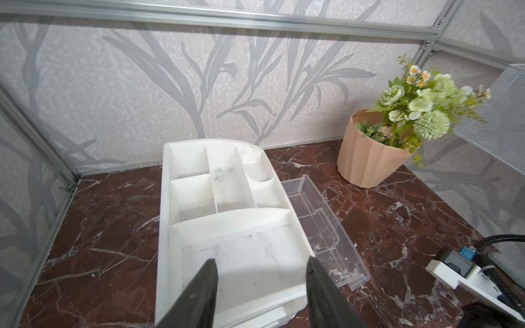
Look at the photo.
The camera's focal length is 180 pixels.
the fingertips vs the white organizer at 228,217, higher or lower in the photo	lower
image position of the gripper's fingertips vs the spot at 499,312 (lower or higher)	higher
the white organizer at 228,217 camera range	23 cm
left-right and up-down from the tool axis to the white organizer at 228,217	left 4 cm, down 7 cm
